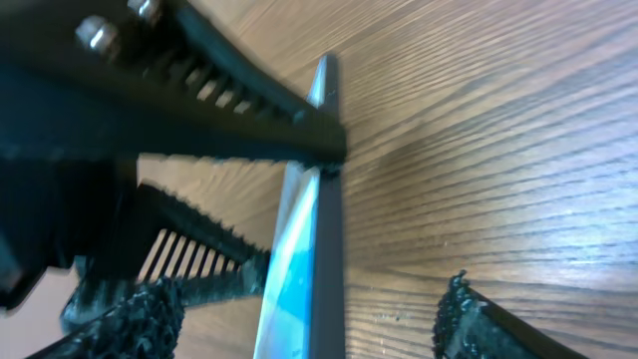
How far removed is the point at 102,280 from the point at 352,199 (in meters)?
0.182

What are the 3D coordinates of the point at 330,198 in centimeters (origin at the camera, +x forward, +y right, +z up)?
(8.7, 0.4, -0.6)

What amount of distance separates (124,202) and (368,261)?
0.547 feet

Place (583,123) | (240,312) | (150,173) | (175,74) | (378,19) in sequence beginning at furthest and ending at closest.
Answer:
(150,173) > (240,312) > (378,19) > (583,123) > (175,74)

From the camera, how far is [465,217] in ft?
0.663

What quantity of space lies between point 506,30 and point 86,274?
26.9 centimetres

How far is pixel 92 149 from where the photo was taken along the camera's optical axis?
2.45 inches

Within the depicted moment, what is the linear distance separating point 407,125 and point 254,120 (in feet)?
0.632

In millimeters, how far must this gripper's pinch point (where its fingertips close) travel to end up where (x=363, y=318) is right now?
158

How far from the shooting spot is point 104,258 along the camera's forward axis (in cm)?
12.8

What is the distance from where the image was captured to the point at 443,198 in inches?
8.45

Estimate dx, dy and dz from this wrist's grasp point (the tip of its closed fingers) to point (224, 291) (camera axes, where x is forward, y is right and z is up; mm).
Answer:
(37, -37, -12)

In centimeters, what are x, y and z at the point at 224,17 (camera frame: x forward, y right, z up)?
(50.2, -14.3, 25.1)

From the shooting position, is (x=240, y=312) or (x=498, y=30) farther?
(x=240, y=312)

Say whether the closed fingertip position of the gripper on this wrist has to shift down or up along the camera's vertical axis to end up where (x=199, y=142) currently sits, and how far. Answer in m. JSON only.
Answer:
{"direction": "up", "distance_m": 0.043}

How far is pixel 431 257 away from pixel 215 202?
285 millimetres

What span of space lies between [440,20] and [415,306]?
0.212 m

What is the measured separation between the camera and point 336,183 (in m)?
0.091

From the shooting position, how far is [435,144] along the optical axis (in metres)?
0.228

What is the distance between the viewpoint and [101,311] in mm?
114

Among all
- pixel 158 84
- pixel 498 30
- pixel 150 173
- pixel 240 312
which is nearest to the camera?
pixel 158 84

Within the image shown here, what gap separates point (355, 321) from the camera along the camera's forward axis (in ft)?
0.778

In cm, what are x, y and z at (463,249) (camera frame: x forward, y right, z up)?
(19.8, 9.1, -4.4)

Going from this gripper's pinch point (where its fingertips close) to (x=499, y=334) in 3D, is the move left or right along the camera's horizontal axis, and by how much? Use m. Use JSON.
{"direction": "right", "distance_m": 0.038}

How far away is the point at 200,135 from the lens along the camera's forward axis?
0.069m

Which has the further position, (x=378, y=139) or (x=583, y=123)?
(x=378, y=139)
